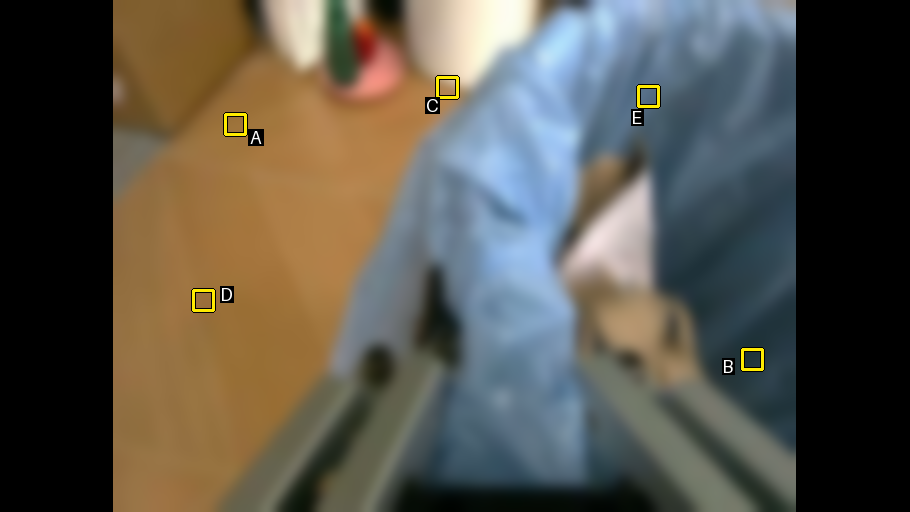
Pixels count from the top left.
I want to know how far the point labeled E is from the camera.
The point labeled E lies at roughly 17.8 cm from the camera.
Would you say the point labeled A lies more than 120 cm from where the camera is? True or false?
False.
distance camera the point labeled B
Relative to the camera, the point labeled B sits at a depth of 20.6 cm.
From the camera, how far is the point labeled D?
The distance from the camera to the point labeled D is 53.4 cm.
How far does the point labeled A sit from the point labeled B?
The straight-line distance between the point labeled B and the point labeled A is 88.7 cm.
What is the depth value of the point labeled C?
The estimated depth of the point labeled C from the camera is 86.4 cm.
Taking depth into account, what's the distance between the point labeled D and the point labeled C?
The vector from the point labeled D to the point labeled C has a length of 62.0 cm.
